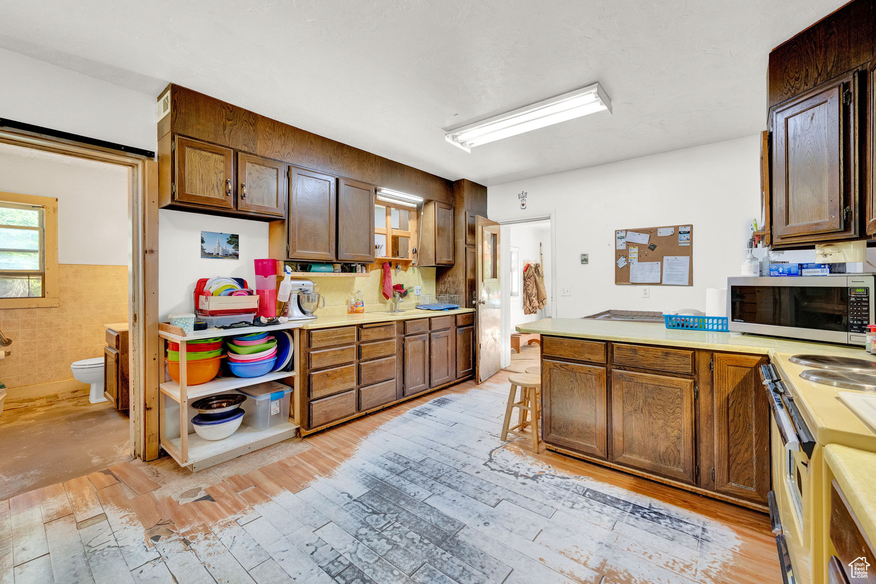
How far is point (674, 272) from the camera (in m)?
3.676
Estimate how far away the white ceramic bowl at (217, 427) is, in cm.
265.0
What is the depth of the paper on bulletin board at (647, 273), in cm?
384.4
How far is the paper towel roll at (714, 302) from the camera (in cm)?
273.8
